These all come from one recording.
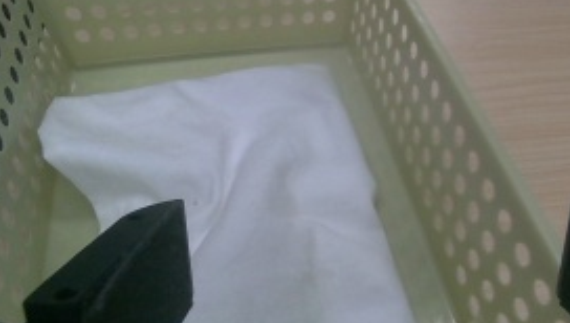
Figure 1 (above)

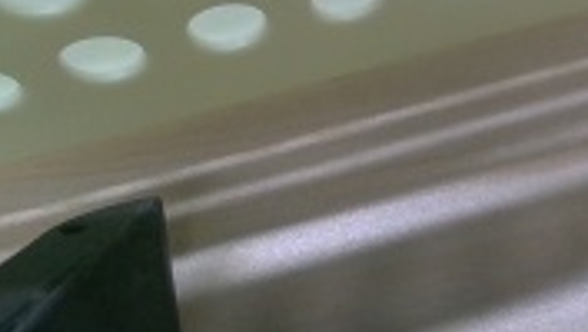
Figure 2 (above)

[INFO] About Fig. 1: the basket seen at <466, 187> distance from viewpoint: 193 mm
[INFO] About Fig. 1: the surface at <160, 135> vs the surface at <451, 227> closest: the surface at <451, 227>
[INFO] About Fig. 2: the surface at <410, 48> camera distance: 105 mm
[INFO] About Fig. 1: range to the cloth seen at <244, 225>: 197 mm
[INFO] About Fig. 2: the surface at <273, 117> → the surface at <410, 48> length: 23 mm
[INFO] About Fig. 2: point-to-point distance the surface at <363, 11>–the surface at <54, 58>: 36 mm
